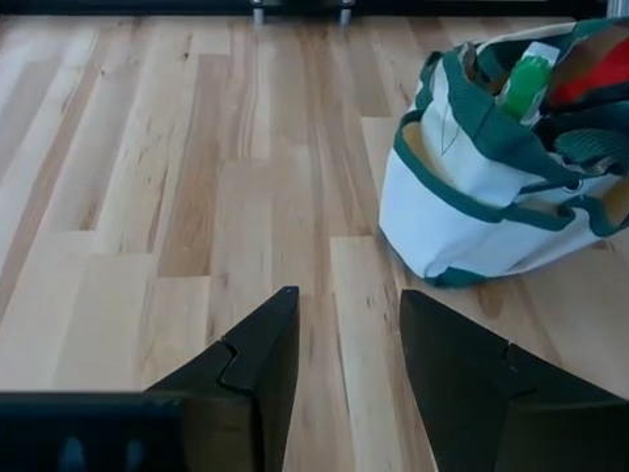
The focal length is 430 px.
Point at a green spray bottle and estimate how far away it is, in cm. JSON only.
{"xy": [530, 76], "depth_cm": 19.4}
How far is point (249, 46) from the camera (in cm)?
49.3
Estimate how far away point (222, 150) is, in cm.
38.4
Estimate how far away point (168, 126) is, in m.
0.401
